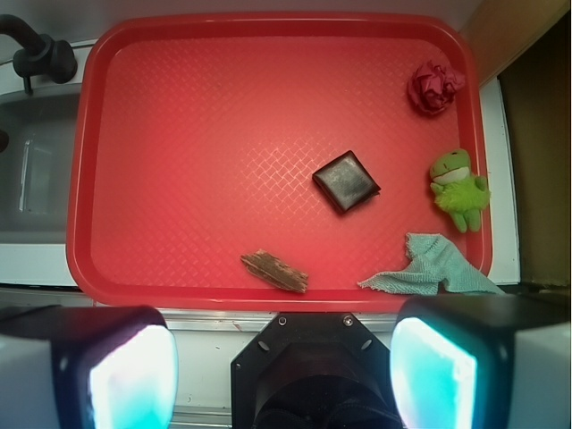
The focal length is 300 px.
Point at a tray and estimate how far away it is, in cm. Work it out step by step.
Location: (180, 134)
Edge pixels: (74, 160), (483, 163)
Size in pixels = √((483 - 74)² + (163 - 160)²) = 409 px
Physical size ≈ 41.6 cm
Distance from the camera = focal length · physical size / size in pixels = 300 · 41.6 / 409 = 30.5 cm
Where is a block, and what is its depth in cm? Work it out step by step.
Location: (346, 181)
Edge pixels: (330, 161), (360, 202)
Size in pixels = √((360 - 330)² + (202 - 161)²) = 51 px
Physical size ≈ 4.8 cm
Distance from the camera = focal length · physical size / size in pixels = 300 · 4.8 / 51 = 28.2 cm
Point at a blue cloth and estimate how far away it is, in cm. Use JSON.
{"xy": [429, 273], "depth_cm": 27.6}
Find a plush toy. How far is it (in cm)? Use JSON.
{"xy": [458, 188], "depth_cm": 27.1}
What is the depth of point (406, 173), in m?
0.303
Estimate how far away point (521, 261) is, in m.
0.291
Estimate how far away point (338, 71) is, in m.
0.314
